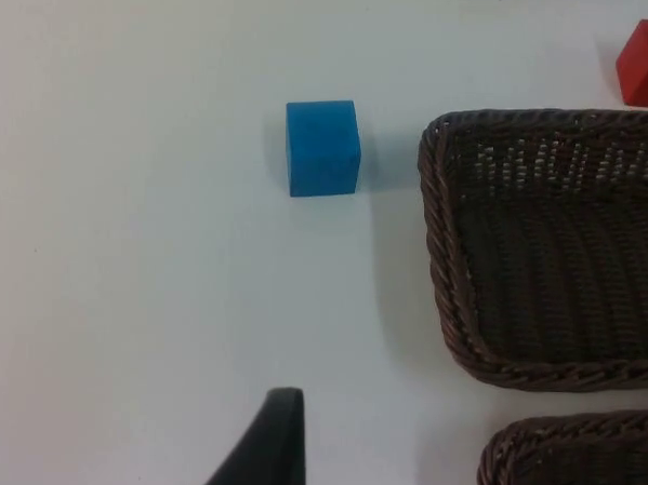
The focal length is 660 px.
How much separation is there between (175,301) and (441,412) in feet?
0.616

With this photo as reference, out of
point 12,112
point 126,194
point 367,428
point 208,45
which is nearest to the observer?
point 367,428

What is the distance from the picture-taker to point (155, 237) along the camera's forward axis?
0.468 m

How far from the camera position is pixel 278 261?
46.3 cm

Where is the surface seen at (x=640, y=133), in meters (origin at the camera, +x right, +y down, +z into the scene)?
(0.217, -0.075, 0.459)

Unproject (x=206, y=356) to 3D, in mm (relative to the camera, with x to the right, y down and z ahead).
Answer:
(-76, 74, 426)

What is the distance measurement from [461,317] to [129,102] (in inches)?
12.47

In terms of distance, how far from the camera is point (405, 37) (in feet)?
1.910

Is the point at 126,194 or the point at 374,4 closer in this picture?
the point at 126,194

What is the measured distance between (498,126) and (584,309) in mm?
135

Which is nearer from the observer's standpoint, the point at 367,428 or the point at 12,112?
the point at 367,428

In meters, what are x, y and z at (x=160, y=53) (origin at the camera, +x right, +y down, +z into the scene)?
(-0.135, -0.157, 0.555)

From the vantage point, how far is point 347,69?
55.9cm

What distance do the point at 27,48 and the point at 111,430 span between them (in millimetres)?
331

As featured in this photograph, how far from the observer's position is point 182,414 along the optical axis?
408mm

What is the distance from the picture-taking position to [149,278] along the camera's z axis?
451 mm

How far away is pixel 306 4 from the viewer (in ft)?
1.950

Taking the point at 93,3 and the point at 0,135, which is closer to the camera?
the point at 0,135

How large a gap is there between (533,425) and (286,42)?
1.695ft

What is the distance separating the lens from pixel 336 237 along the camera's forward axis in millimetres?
477

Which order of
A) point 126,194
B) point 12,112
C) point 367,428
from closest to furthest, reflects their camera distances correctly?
1. point 367,428
2. point 126,194
3. point 12,112

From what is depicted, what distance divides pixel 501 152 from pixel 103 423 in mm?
315

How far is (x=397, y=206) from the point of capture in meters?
0.493
